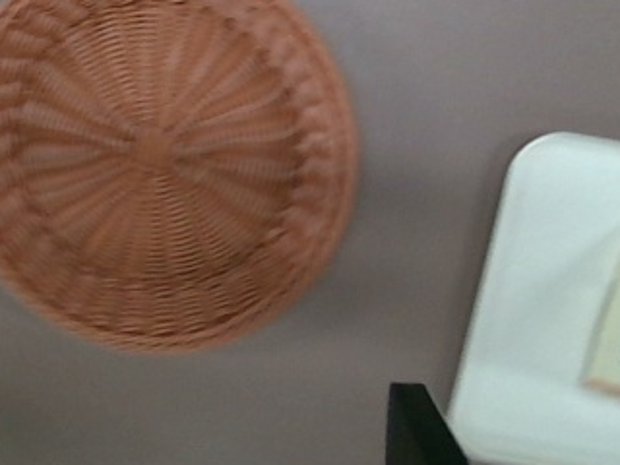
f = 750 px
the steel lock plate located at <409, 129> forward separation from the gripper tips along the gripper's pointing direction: steel lock plate not visible
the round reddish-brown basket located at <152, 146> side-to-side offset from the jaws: 4.3 cm to the left
